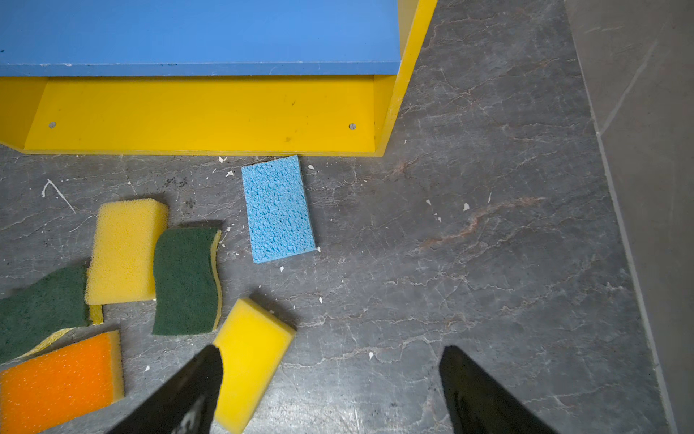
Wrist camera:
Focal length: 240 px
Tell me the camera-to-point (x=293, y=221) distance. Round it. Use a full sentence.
Measured from the camera, point (x=293, y=221) is 30 centimetres away.
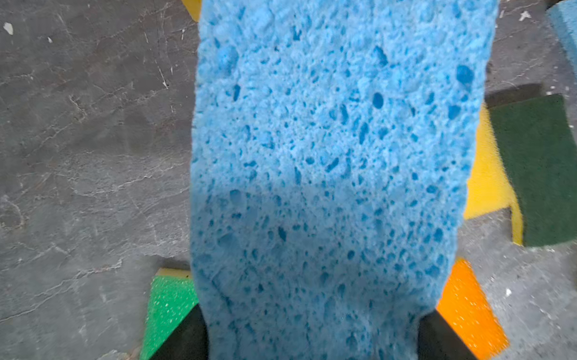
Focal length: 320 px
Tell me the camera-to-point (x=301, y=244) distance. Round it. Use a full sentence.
Measured from the camera, point (x=301, y=244) is 8 centimetres away.
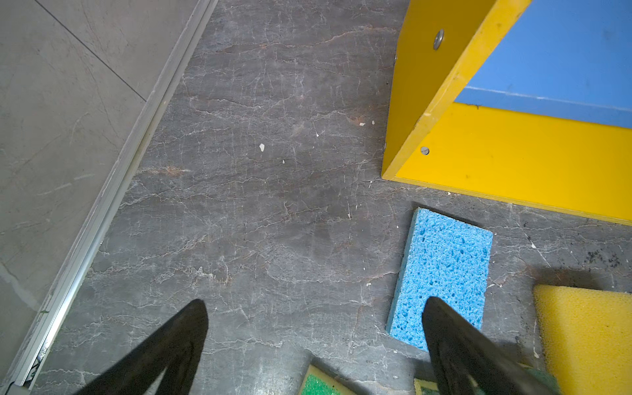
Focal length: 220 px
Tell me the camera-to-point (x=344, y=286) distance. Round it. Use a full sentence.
Measured from the camera, point (x=344, y=286) is 23 centimetres away.
